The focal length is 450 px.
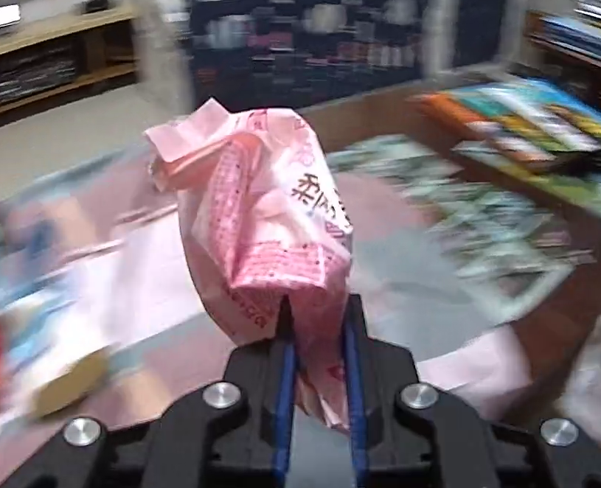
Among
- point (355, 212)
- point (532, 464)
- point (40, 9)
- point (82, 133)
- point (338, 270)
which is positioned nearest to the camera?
point (532, 464)

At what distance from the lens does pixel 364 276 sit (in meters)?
0.411

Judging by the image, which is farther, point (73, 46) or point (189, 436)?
point (73, 46)

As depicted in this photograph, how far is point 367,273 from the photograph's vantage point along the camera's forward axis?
417mm

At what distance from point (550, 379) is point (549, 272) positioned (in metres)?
0.135

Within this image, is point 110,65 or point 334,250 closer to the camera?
point 334,250

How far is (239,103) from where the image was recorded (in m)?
1.580

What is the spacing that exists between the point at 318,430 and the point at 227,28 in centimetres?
140.4

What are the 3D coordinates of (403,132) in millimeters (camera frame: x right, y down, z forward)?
(158, -170, 668)

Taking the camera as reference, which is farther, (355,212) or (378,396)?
(355,212)

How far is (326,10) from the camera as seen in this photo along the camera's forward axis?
152.7 centimetres

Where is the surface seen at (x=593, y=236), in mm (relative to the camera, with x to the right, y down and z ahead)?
(352, -1, 465)

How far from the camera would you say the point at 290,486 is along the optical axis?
256mm

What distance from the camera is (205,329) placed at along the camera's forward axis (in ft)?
1.217

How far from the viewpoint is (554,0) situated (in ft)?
9.291

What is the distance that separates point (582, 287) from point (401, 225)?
0.686ft

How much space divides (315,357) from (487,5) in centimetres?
235.1

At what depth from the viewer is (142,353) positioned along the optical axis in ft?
1.150

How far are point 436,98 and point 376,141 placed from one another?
6.68 inches

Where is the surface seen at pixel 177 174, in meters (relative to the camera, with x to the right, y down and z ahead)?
(-0.032, -0.018, 0.115)

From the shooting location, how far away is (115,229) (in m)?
0.466

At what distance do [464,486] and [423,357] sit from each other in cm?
30.4

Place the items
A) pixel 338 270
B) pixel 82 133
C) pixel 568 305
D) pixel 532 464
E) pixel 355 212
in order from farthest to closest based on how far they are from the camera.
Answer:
1. pixel 82 133
2. pixel 355 212
3. pixel 568 305
4. pixel 338 270
5. pixel 532 464
